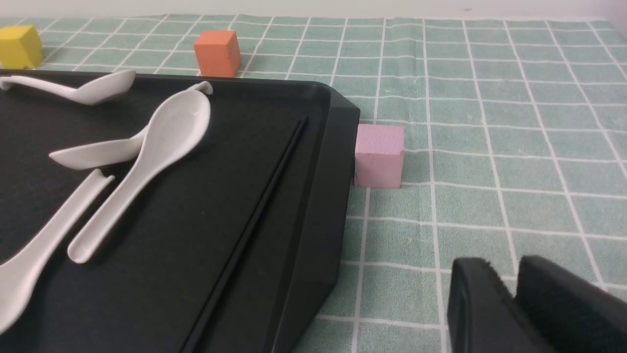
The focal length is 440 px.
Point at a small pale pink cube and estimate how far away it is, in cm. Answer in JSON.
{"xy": [379, 147], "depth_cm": 31.5}
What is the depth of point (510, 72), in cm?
44.3
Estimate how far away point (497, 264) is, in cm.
27.4
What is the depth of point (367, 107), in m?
0.409
